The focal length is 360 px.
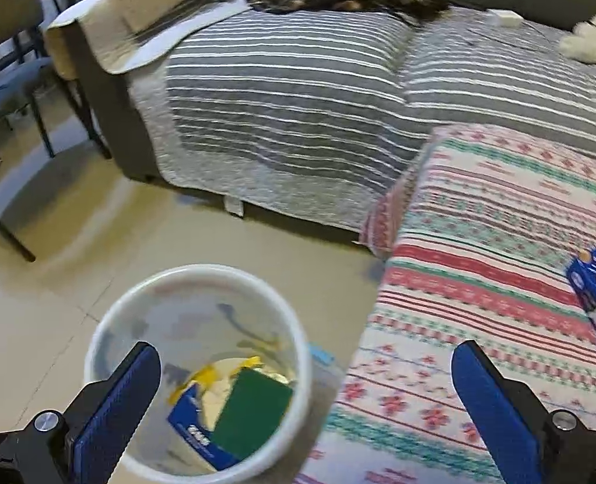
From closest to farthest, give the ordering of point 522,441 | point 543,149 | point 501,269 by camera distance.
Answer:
1. point 522,441
2. point 501,269
3. point 543,149

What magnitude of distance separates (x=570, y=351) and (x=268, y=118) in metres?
0.509

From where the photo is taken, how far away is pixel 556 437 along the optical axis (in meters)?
0.056

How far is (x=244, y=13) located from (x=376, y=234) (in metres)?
0.552

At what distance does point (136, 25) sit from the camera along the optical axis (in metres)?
0.632

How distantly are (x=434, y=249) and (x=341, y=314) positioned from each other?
36.1 cm

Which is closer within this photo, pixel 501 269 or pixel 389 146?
pixel 501 269

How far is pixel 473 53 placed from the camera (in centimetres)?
43.2

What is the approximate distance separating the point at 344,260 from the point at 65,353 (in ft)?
2.030

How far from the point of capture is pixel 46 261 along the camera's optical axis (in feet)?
2.637

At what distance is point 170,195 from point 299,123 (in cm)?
49.4

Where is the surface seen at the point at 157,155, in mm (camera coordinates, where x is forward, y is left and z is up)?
(750, 316, 193)

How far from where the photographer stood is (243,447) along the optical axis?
0.970 feet

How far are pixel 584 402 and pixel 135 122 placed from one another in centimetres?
88.7

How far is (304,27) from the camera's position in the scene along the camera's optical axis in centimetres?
52.3

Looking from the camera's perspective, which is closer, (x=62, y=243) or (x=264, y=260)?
(x=264, y=260)

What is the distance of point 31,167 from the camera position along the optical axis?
1.185 metres

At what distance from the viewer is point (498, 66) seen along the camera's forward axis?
0.398 meters

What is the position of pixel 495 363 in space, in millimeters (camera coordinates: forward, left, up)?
(211, -136, -83)

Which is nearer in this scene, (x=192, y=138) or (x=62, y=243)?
(x=192, y=138)

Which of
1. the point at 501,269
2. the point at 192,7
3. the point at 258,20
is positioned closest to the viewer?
the point at 501,269

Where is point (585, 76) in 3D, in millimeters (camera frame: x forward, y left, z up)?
(375, -438, 258)

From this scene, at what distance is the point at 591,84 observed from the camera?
0.354m
